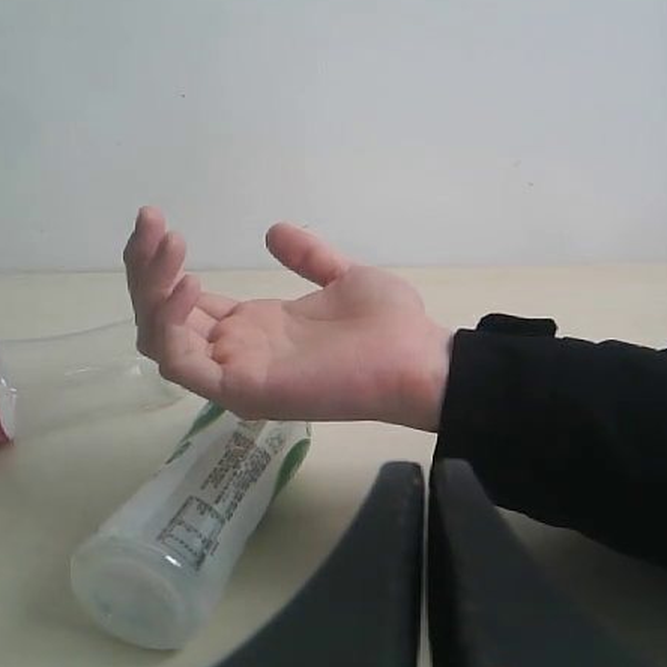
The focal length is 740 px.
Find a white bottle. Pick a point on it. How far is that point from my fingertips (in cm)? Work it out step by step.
Where the fingertips would meet: pixel (432, 516), depth ≈ 12.0 cm
White bottle: pixel (149, 577), depth ≈ 30.5 cm
Ahead = object depth - fingertip depth = 30.5 - 12.0 = 18.5 cm
Right of the fingertips ≈ -11.3 cm
Down from the fingertips ≈ 7.6 cm
Total distance = √(ahead² + right² + down²) = √(18.5² + (-11.3)² + 7.6²) = 23.0 cm
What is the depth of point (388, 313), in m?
0.310
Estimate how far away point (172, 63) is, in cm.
60.8
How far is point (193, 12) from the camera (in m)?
0.587
